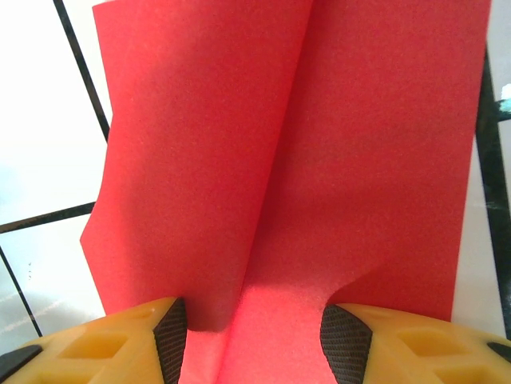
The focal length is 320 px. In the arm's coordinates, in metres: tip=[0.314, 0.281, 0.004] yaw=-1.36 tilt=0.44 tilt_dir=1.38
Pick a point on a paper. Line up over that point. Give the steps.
Paper: at (319, 144)
Where the gripper would land: (262, 312)
Offset right in the image ≈ 0.017 m
Offset up in the image ≈ 0.050 m
Image right, in the arm's axes = (cos(yaw), sin(yaw)) = (cos(-1.36), sin(-1.36)) = (0.209, -0.978)
Image up, in the arm's axes = (-sin(yaw), cos(yaw)) = (0.978, 0.209)
Move = offset right × image right + offset up × image up = 0.017 × (0.209, -0.978) + 0.050 × (0.978, 0.209) = (0.052, -0.006) m
Target = tip + move = (0.314, 0.281) + (0.052, -0.006) = (0.366, 0.275) m
Distance to move = √(0.052² + (-0.006)²) = 0.052 m
Lined up before the move (within 0.02 m)? 0.052 ≥ 0.02, so no
